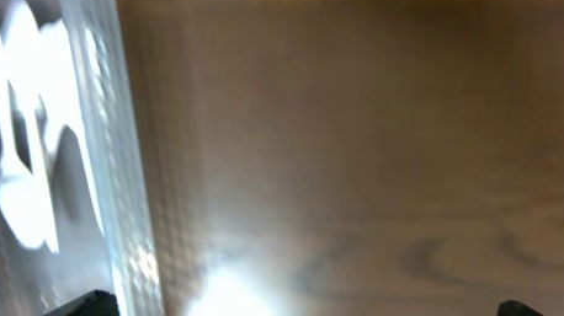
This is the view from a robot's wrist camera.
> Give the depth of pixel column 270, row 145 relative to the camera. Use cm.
30.2
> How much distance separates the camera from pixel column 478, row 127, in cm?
30.3
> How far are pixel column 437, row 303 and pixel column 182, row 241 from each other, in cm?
21.5
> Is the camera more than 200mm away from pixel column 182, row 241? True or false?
true
